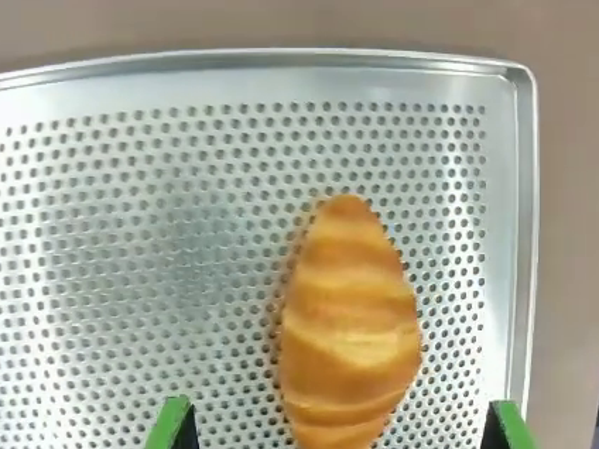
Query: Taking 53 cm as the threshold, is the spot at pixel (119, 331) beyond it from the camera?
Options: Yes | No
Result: No
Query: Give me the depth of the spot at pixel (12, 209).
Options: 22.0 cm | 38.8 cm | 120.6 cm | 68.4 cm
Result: 22.0 cm
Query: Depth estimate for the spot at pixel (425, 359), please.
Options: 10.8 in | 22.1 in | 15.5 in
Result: 10.8 in
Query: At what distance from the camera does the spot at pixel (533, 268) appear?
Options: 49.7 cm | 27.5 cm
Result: 27.5 cm
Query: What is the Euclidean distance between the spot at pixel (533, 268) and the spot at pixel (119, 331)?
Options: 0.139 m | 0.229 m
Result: 0.229 m
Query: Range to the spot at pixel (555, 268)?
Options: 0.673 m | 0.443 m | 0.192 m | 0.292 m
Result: 0.292 m
